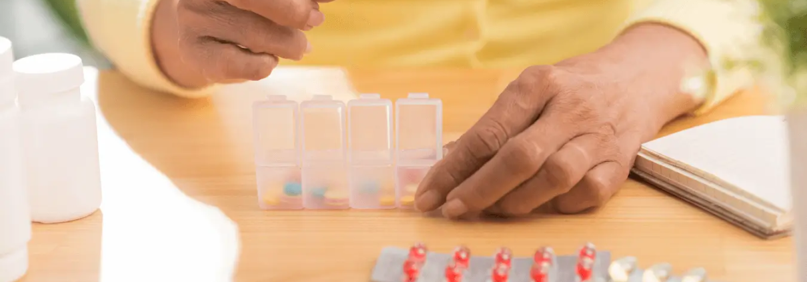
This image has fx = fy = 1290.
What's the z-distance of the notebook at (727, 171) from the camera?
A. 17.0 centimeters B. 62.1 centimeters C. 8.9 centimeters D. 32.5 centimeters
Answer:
B. 62.1 centimeters
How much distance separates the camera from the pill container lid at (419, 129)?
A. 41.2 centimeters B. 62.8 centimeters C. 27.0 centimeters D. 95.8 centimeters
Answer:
B. 62.8 centimeters
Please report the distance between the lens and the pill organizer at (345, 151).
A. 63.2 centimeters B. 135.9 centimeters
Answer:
A. 63.2 centimeters
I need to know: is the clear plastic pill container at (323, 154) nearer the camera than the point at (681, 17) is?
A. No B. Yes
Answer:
B. Yes
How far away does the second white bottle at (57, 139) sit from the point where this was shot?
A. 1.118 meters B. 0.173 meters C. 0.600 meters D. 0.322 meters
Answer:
C. 0.600 meters
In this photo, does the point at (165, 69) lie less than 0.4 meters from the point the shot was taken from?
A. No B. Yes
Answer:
A. No
